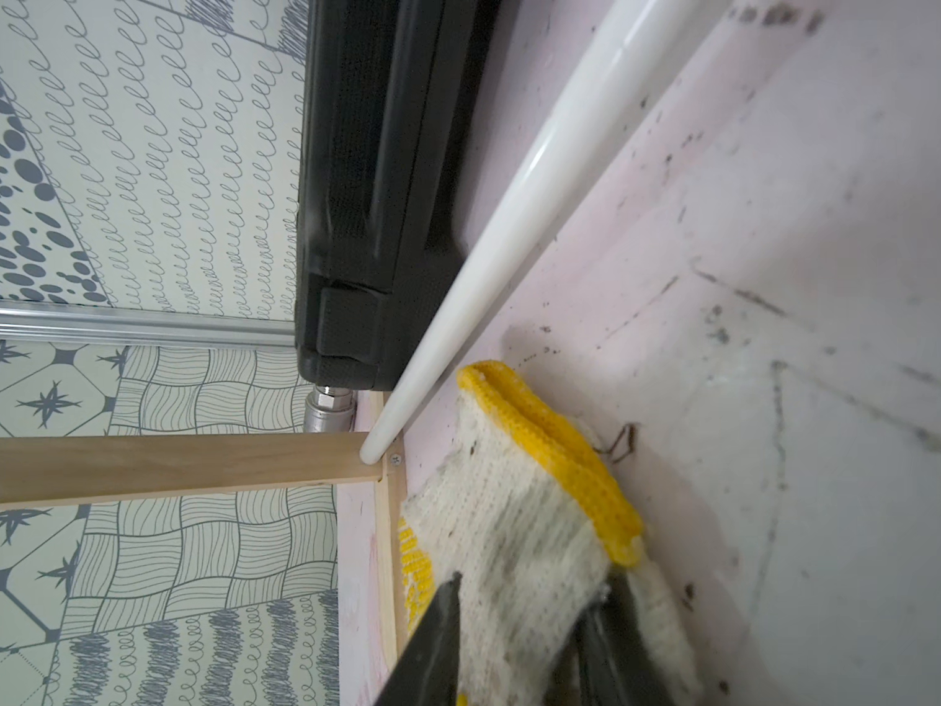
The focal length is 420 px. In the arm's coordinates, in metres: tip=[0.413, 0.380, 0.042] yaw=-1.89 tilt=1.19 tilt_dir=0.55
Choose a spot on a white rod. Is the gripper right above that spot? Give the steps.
White rod: pixel (641, 26)
Spot straight below the gripper: (516, 601)
Error right in the picture ≈ 0.049 m
Error up in the picture ≈ 0.095 m
Picture right, in the arm's axes = (cos(yaw), sin(yaw)) = (cos(-1.89), sin(-1.89)) = (-0.314, -0.949)
Picture up, in the arm's axes = (-sin(yaw), cos(yaw)) = (0.949, -0.314)
Move = error right × picture right + error up × picture up = 0.049 × (-0.314, -0.949) + 0.095 × (0.949, -0.314) = (0.075, -0.076) m
Goal = tip + move = (0.413, 0.380) + (0.075, -0.076) = (0.488, 0.304) m
Length of the move = √(0.075² + (-0.076)²) = 0.107 m
Lined up (within 0.02 m)? 0.107 ≥ 0.02, so no
